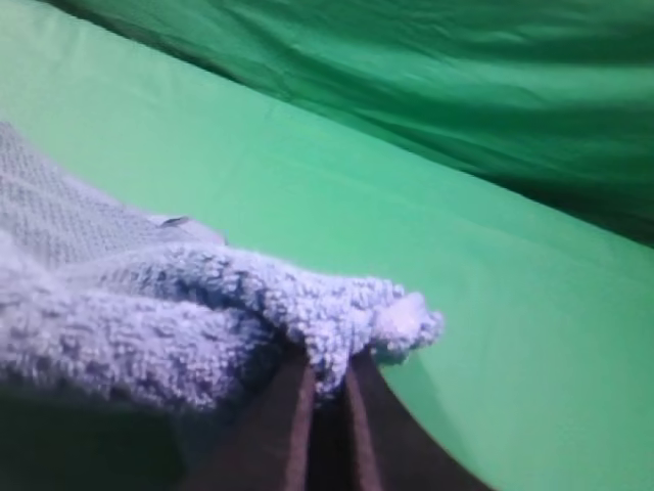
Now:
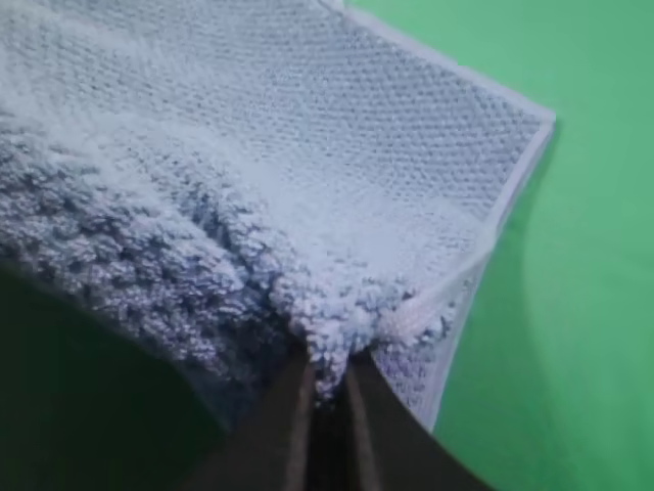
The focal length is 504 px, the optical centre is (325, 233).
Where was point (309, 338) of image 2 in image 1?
moved
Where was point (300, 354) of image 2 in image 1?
on the gripper
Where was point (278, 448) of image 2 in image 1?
on the gripper
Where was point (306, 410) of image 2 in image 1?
on the gripper
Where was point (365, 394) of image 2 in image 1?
on the gripper
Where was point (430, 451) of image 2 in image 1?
on the gripper
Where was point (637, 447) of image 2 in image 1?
out of view
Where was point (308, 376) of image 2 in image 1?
on the gripper
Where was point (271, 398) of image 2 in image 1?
on the gripper
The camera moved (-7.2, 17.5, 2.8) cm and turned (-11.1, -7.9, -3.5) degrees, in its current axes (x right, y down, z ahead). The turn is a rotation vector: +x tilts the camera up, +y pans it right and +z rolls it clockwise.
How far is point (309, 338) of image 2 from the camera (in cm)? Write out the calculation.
Match in image 1: it moved, so can't triangulate
Depth ≈ 11.4 cm
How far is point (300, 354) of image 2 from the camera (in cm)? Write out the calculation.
Match in image 1: it moves with the camera, so can't triangulate
Depth ≈ 10.9 cm
